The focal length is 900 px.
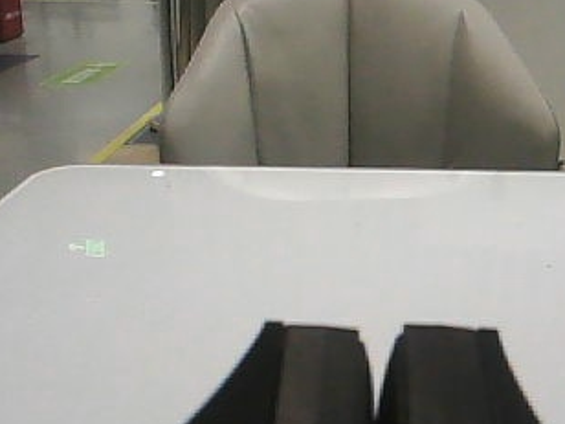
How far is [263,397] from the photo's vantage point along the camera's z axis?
0.320 feet

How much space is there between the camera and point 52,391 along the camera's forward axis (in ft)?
1.724

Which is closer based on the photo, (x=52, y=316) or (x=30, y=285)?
(x=52, y=316)

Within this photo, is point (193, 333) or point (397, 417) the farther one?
point (193, 333)

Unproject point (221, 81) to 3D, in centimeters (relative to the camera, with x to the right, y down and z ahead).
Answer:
(-7.4, -15.9, 110.9)

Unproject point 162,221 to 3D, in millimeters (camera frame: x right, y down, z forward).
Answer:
(-101, 8, 784)

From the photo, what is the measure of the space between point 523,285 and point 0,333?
35.3 cm

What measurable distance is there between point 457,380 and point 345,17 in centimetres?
112.1

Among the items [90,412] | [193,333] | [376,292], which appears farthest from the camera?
[376,292]

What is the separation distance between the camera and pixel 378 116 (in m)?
1.174

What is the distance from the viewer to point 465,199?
823mm

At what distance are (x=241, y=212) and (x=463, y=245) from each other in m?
0.202

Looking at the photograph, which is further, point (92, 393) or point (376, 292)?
point (376, 292)

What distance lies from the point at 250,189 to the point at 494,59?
1.402 ft

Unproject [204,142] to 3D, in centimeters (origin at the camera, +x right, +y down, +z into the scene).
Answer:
(-9.2, -8.3, 108.6)

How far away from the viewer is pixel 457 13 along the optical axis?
45.31 inches

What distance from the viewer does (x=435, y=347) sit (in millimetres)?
107

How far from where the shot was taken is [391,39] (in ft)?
3.822

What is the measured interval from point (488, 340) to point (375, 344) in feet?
1.498

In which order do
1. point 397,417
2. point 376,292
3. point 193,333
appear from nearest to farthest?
point 397,417, point 193,333, point 376,292

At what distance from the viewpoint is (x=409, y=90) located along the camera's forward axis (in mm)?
1157

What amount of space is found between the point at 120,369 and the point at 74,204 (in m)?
0.315

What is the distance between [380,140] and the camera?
46.23 inches
